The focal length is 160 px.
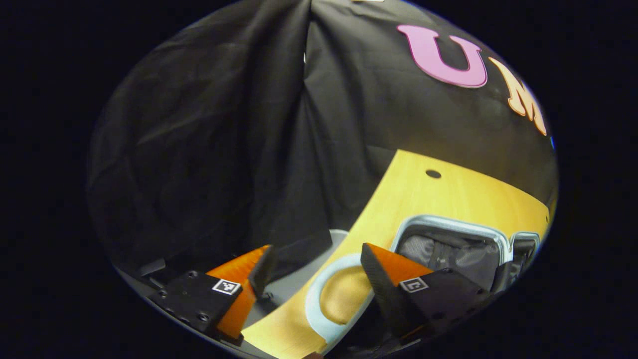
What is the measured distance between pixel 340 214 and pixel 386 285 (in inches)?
32.60

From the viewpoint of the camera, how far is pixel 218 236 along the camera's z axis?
425 mm

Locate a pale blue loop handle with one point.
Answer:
[315,306]

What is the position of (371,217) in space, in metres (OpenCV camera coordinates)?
(0.101, 0.074, 0.286)

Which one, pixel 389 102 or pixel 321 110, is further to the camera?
pixel 321 110

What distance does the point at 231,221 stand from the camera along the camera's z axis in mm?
466

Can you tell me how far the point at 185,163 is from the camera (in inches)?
11.13

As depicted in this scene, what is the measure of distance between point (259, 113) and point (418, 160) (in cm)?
55.5

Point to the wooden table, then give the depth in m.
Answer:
(448, 194), 0.303 m

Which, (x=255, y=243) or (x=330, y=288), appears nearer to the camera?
(x=330, y=288)

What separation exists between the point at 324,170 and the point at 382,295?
671mm

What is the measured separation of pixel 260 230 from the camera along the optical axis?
587 millimetres

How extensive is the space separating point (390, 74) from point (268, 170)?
57.8 centimetres

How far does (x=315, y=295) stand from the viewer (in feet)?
0.423

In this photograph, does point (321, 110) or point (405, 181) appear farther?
point (321, 110)

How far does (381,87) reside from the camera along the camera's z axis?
42.8 cm

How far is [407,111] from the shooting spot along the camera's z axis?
0.434 meters

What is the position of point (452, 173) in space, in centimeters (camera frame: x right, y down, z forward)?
(42.6, -3.3, 37.6)

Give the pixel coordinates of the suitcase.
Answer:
[454,247]

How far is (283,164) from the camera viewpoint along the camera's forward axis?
0.585m
